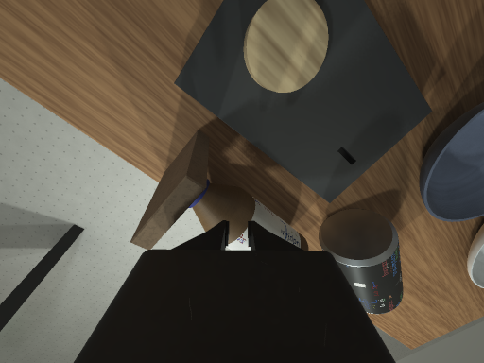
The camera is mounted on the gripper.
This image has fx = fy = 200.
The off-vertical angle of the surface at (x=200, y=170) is 0°.
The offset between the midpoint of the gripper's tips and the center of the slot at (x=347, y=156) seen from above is 4 in.
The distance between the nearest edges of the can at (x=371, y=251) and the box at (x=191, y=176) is 6 in.
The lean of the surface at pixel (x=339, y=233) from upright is 0°.
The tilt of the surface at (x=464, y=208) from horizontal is 57°.
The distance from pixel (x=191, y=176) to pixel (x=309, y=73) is 4 in.
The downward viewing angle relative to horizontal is 60°.
